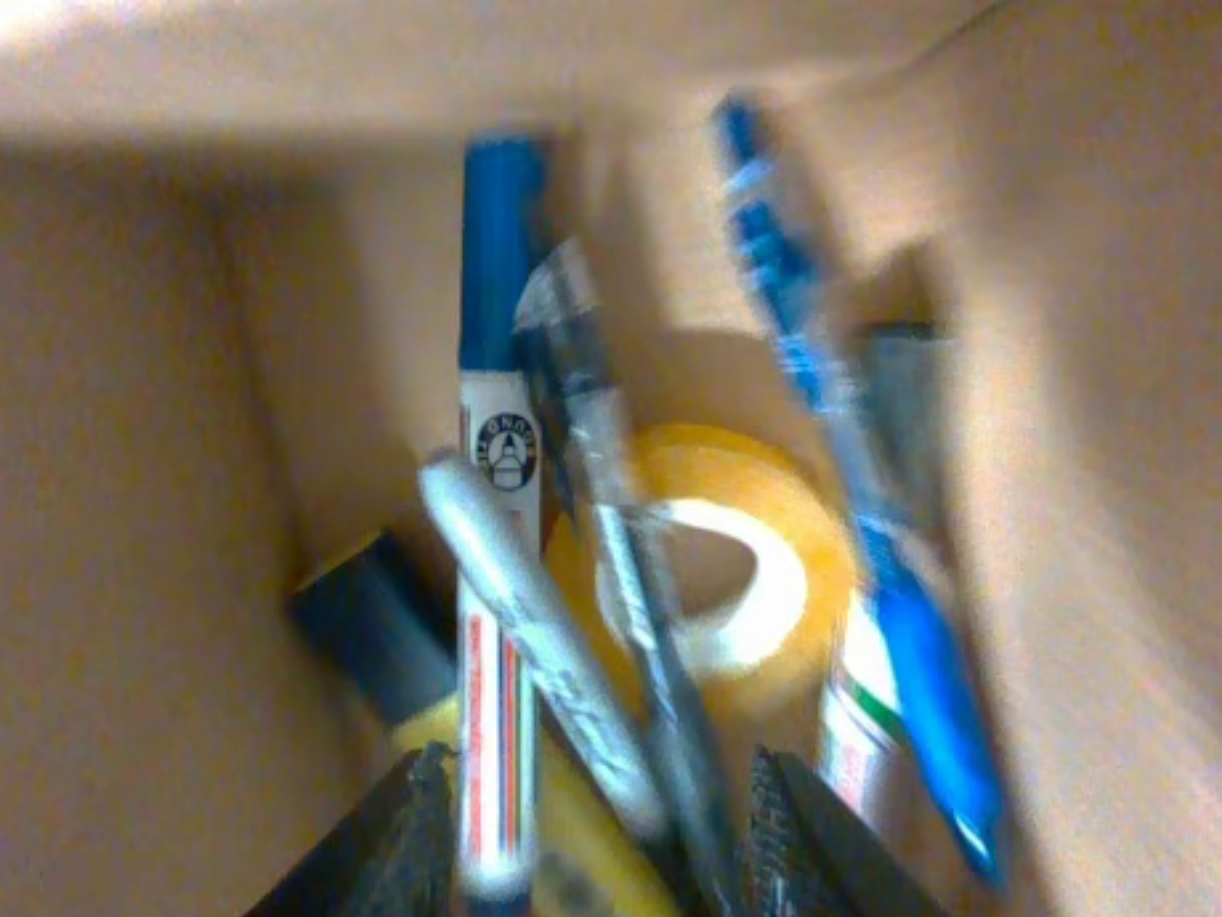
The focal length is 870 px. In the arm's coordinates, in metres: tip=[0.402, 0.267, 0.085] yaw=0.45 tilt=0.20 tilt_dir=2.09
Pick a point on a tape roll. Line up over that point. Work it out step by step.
Tape roll: at (729, 490)
Spot straight below the gripper: (611, 592)
Offset right in the picture: about 0.021 m
Offset up in the picture: about 0.016 m
Picture right, in the arm's axes = (cos(yaw), sin(yaw)) = (cos(0.45), sin(0.45)) = (0.900, 0.435)
Picture up, in the arm's axes = (-sin(yaw), cos(yaw)) = (-0.435, 0.900)
Move = offset right * picture right + offset up * picture up = 0.021 * (0.900, 0.435) + 0.016 * (-0.435, 0.900) = (0.012, 0.024) m
Goal = tip + move = (0.402, 0.267) + (0.012, 0.024) = (0.414, 0.291) m
Length of the move = sqrt(0.012^2 + 0.024^2) = 0.027 m
Already lined up (within 0.02 m)? 0.027 >= 0.02, so no
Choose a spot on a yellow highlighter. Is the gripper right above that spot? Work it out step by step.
Yellow highlighter: at (367, 615)
Spot straight below the gripper: (611, 592)
Offset right in the picture: about -0.046 m
Offset up in the picture: about -0.008 m
Picture right, in the arm's axes = (cos(yaw), sin(yaw)) = (cos(0.45), sin(0.45)) = (0.900, 0.435)
Picture up, in the arm's axes = (-sin(yaw), cos(yaw)) = (-0.435, 0.900)
Move = offset right * picture right + offset up * picture up = -0.046 * (0.900, 0.435) + (-0.008) * (-0.435, 0.900) = (-0.038, -0.027) m
Goal = tip + move = (0.402, 0.267) + (-0.038, -0.027) = (0.364, 0.240) m
Length of the move = sqrt((-0.038)^2 + (-0.027)^2) = 0.047 m
Lined up (within 0.02 m)? 0.047 >= 0.02, so no
